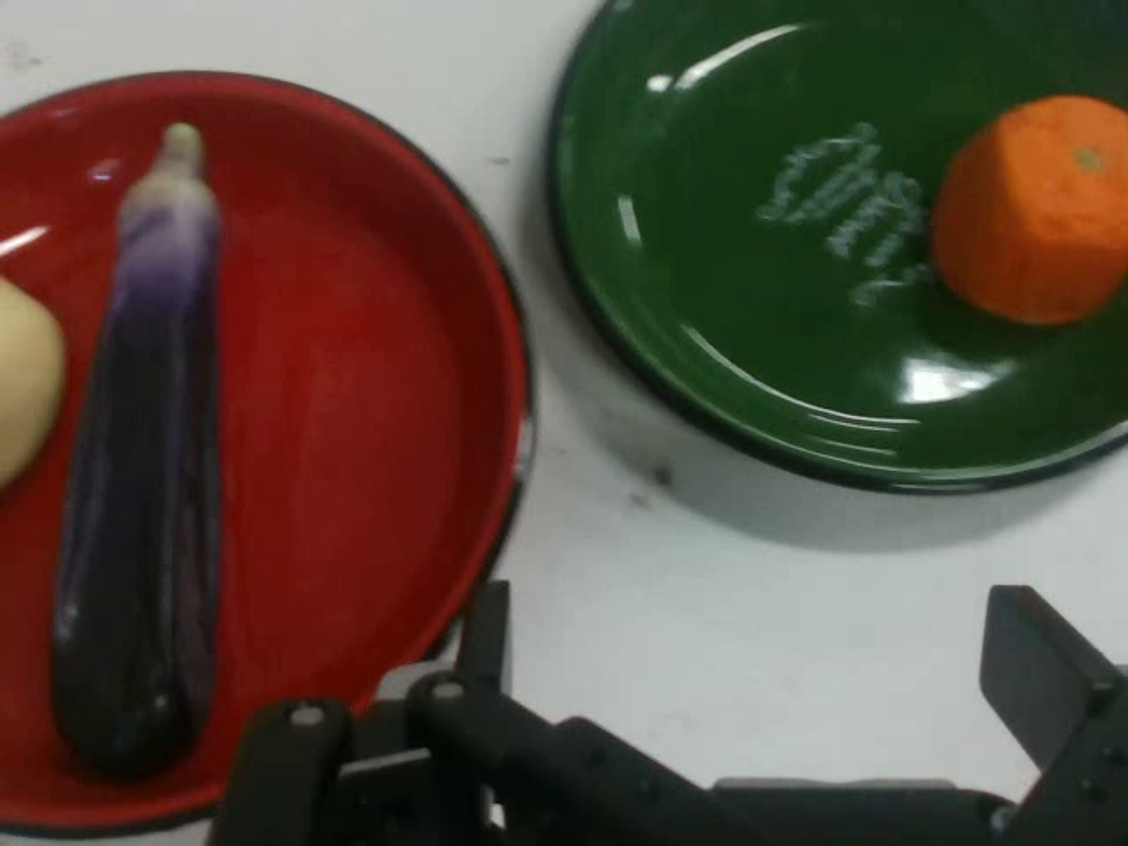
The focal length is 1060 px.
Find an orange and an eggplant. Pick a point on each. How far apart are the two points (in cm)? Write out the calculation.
Orange: at (1030, 210), depth: about 31.5 cm
Eggplant: at (141, 459), depth: about 31.6 cm
Gap in the image plane: about 27.1 cm
Depth gap = 31.6 - 31.5 = 0.1 cm
Distance = sqrt(gap in the image plane^2 + depth gap^2) = sqrt(27.1^2 + 0.1^2) = 27.1 cm
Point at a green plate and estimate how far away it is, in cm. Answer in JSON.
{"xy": [741, 316], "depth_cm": 34.9}
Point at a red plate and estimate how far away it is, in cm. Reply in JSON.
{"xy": [390, 404], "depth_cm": 34.7}
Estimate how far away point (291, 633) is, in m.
0.321
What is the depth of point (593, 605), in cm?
32.1
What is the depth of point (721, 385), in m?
0.334
